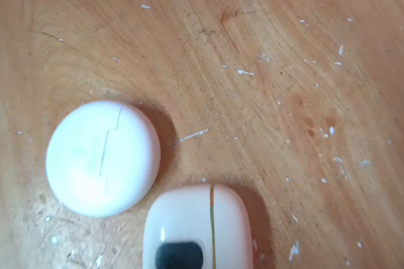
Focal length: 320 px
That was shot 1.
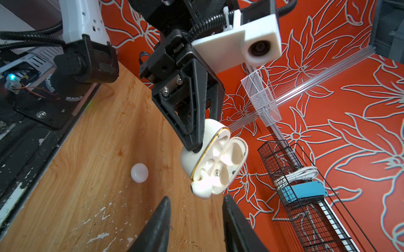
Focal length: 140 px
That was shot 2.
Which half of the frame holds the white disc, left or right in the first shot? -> left
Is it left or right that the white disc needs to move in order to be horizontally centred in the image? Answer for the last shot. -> right
